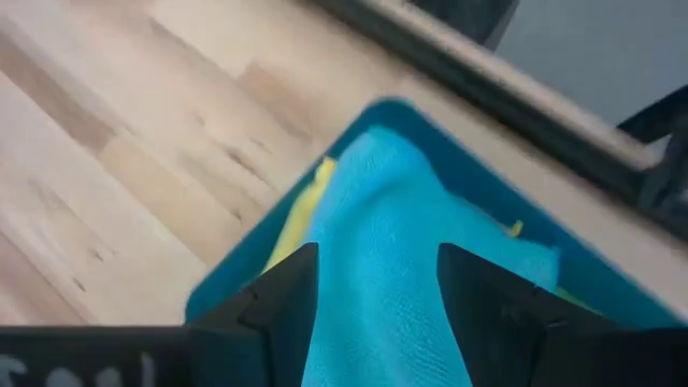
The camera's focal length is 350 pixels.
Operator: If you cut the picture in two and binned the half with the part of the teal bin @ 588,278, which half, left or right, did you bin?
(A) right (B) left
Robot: A
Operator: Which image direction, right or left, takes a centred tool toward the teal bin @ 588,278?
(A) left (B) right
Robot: B
